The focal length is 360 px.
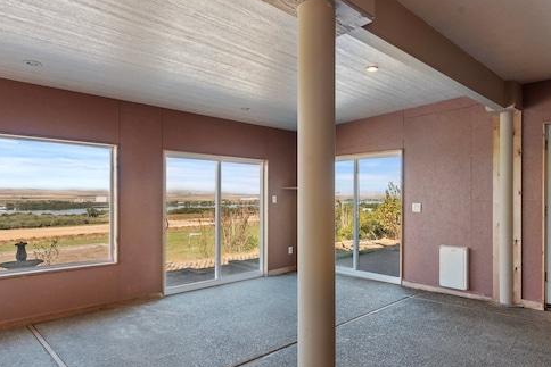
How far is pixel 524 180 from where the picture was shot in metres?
4.11

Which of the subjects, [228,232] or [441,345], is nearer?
[441,345]

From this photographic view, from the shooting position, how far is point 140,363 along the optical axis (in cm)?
299

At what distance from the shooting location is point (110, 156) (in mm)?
4829

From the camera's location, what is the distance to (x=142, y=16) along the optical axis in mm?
2711

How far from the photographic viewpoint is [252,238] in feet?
20.2

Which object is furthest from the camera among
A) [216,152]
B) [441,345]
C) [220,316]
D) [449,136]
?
[216,152]

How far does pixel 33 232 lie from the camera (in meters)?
4.33

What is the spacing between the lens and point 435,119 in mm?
4975

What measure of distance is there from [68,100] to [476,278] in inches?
216

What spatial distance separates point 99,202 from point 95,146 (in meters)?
0.71

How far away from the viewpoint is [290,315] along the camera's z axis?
13.3 ft

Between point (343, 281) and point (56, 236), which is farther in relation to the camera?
point (343, 281)

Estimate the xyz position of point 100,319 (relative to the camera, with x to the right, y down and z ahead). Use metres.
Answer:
(-1.93, 1.52, 4.13)

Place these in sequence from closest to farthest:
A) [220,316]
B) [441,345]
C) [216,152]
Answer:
[441,345]
[220,316]
[216,152]

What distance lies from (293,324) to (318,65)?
280 cm

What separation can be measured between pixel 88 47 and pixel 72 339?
2.69 meters

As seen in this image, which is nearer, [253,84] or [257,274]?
[253,84]

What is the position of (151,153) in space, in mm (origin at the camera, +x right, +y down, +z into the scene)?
(-1662, -394, 5086)

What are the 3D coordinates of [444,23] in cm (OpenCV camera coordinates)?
(132, -125, 275)

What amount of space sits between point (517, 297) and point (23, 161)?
5.94m

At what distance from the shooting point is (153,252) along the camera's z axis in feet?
16.6

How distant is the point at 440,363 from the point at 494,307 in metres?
1.87
